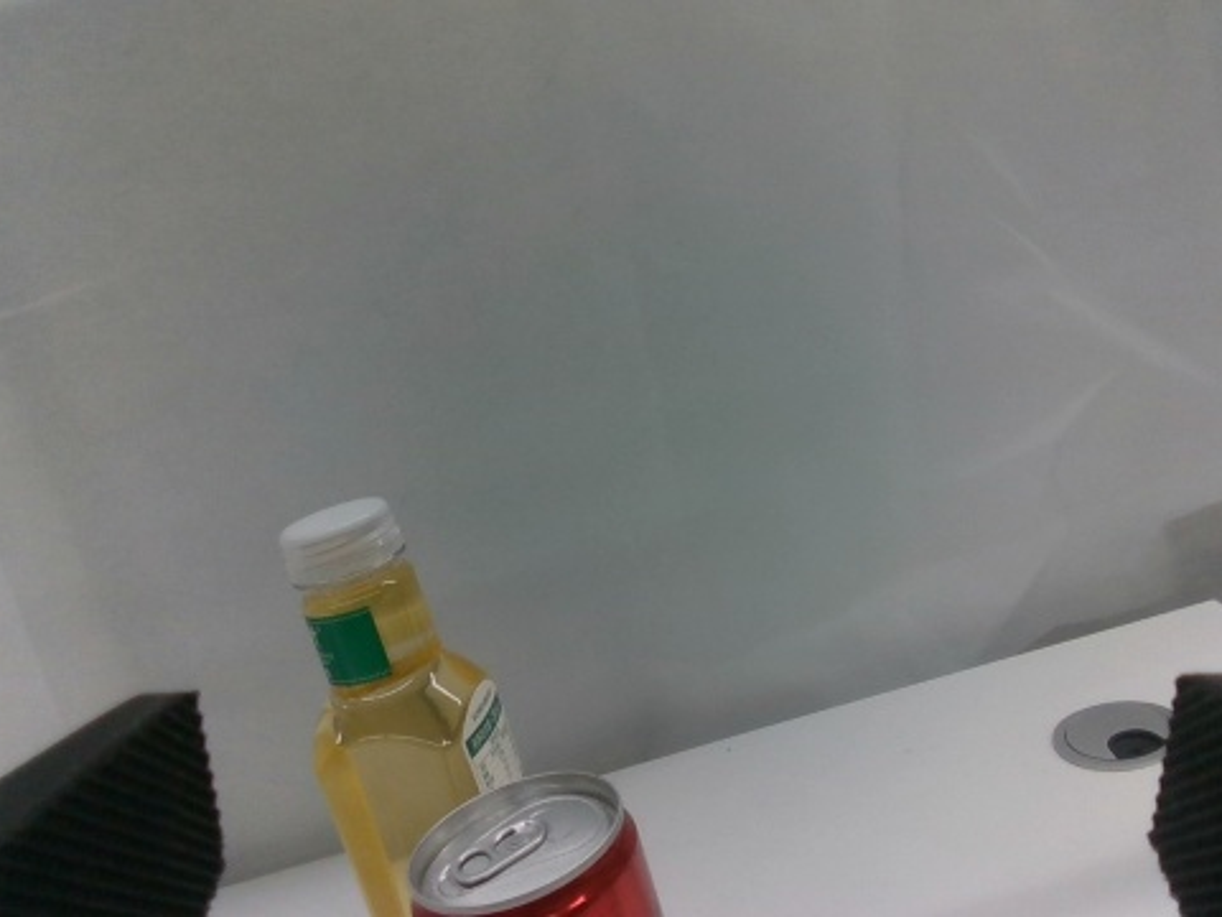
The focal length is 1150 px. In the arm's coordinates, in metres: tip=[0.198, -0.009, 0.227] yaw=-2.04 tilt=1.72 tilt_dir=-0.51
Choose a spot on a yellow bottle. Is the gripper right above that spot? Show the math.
Yellow bottle: pixel (388, 727)
Going straight down, the gripper lands: below the image
Offset right in the image ≈ -0.125 m
Offset up in the image ≈ 0.266 m
Image right, in the arm's axes = (cos(yaw), sin(yaw)) = (cos(-2.04), sin(-2.04)) = (-0.452, -0.892)
Image up, in the arm's axes = (-sin(yaw), cos(yaw)) = (0.892, -0.452)
Move = offset right * image right + offset up * image up = -0.125 * (-0.452, -0.892) + 0.266 * (0.892, -0.452) = (0.294, -0.009) m
Goal = tip + move = (0.198, -0.009) + (0.294, -0.009) = (0.492, -0.018) m
Distance to move = sqrt(0.294^2 + (-0.009)^2) = 0.294 m
Lined up (within 0.02 m)? 0.294 >= 0.02, so no
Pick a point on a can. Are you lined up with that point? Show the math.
Can: pixel (538, 862)
Going straight down, the gripper lands: below the image
Offset right in the image ≈ -0.053 m
Offset up in the image ≈ 0.131 m
Image right, in the arm's axes = (cos(yaw), sin(yaw)) = (cos(-2.04), sin(-2.04)) = (-0.452, -0.892)
Image up, in the arm's axes = (-sin(yaw), cos(yaw)) = (0.892, -0.452)
Move = offset right * image right + offset up * image up = -0.053 * (-0.452, -0.892) + 0.131 * (0.892, -0.452) = (0.141, -0.012) m
Goal = tip + move = (0.198, -0.009) + (0.141, -0.012) = (0.339, -0.021) m
Distance to move = sqrt(0.141^2 + (-0.012)^2) = 0.142 m
Lined up (within 0.02 m)? 0.142 >= 0.02, so no
